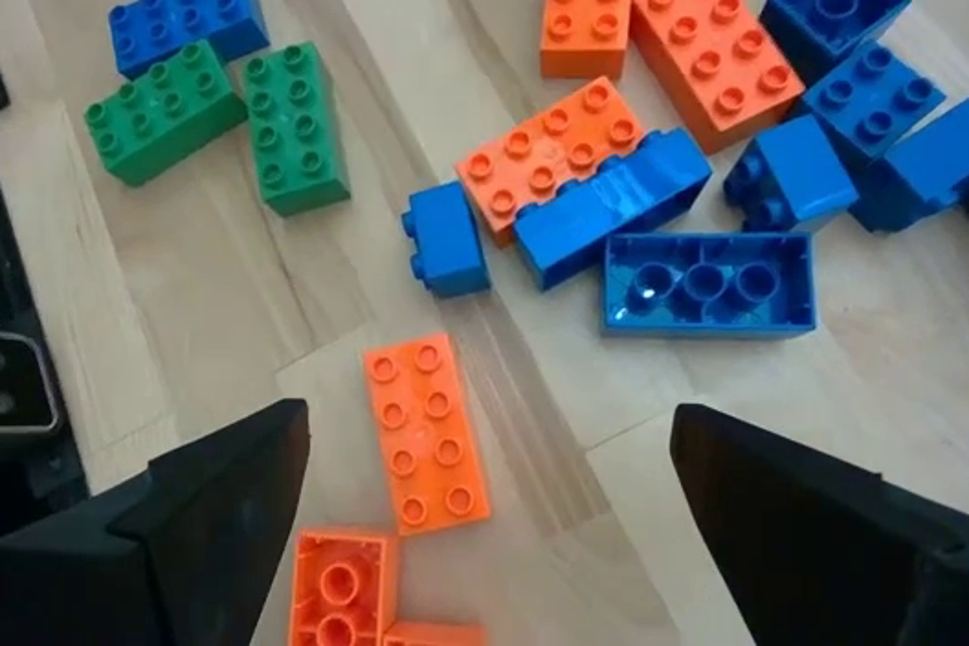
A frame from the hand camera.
The in-plane displacement between the gripper axis and the orange-red block seen at (430, 435) amounts to one centimetre left and five centimetres down.
To be level with the orange-red block seen at (430, 435), the gripper must still advance eight centimetres.
